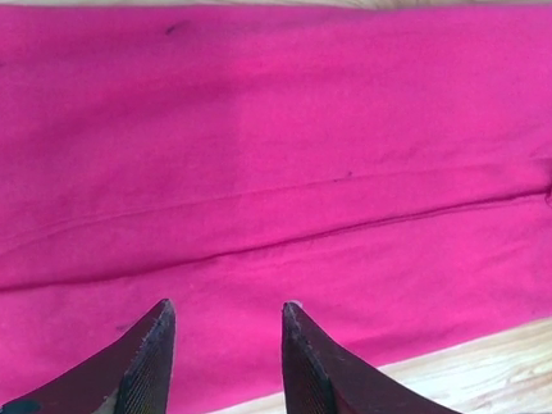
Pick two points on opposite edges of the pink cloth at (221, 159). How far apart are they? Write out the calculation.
Physical span: about 22.2 cm
Edge pixels: (220, 407), (222, 8)
Apparent span = sqrt((222 - 220)^2 + (407 - 8)^2) = 399 px
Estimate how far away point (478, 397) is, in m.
0.390
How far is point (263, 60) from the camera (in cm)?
25.3
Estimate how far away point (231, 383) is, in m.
0.301
